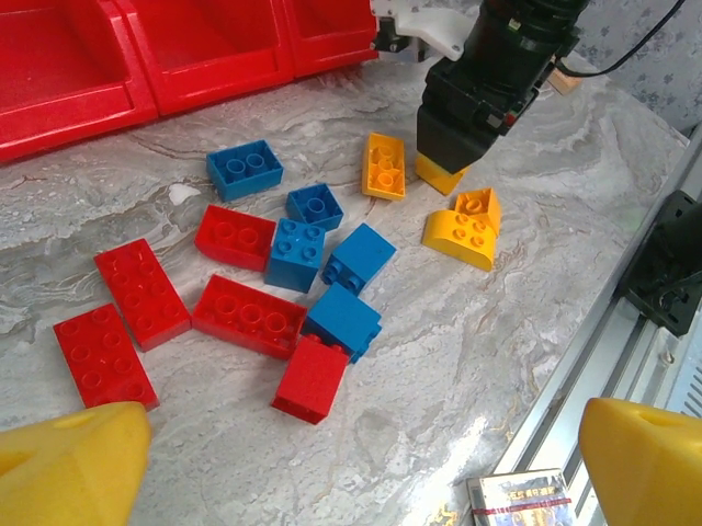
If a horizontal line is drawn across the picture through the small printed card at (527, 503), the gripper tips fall above it.
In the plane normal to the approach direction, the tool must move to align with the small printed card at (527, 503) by 10.1 centimeters right and 17.1 centimeters down.
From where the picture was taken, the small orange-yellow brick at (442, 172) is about 37.5 centimeters away.
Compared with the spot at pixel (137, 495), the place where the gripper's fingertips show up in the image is higher.
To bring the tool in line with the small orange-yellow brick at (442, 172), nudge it right.
